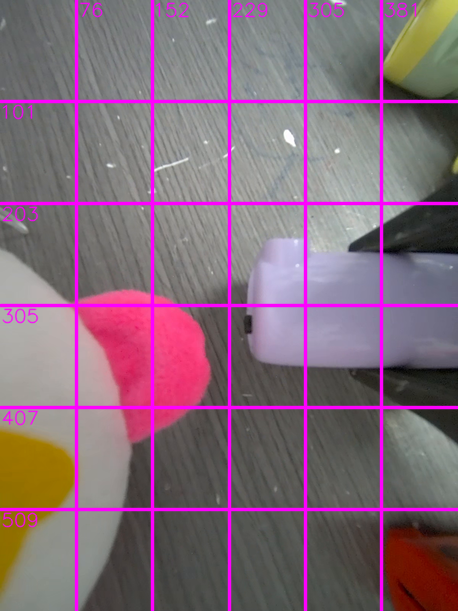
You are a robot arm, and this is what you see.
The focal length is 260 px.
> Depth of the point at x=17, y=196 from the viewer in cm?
10.6 centimetres
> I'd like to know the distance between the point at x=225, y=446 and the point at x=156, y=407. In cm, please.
4.4 centimetres
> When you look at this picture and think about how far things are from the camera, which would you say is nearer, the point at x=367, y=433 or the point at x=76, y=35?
The point at x=367, y=433
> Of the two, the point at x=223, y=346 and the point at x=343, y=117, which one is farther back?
The point at x=343, y=117
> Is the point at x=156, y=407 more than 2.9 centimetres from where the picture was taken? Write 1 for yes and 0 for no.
1
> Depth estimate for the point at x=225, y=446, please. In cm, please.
9.1 centimetres
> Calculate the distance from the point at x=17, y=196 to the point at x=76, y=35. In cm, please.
9.5 centimetres
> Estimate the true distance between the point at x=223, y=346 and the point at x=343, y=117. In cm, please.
13.0 centimetres
